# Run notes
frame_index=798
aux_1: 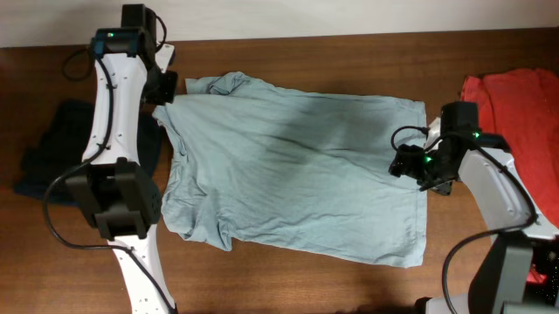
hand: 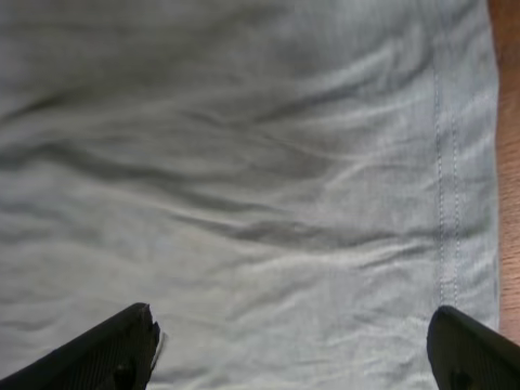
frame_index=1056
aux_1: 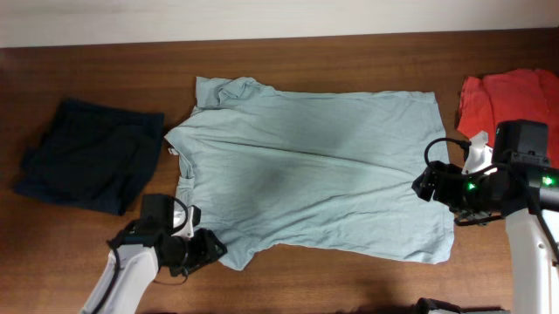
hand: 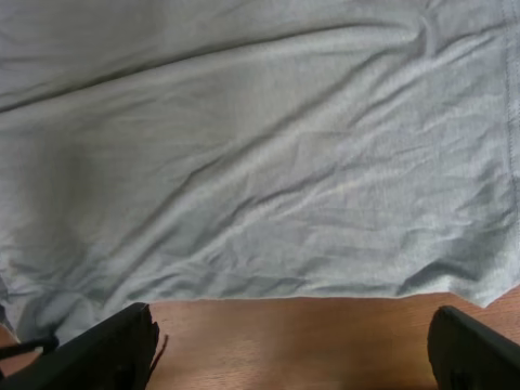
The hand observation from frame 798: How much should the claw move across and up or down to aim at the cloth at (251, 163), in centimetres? 1.8 cm to the left and 1.8 cm up
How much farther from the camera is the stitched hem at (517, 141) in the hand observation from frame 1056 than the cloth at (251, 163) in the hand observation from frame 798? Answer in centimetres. 8.2 cm
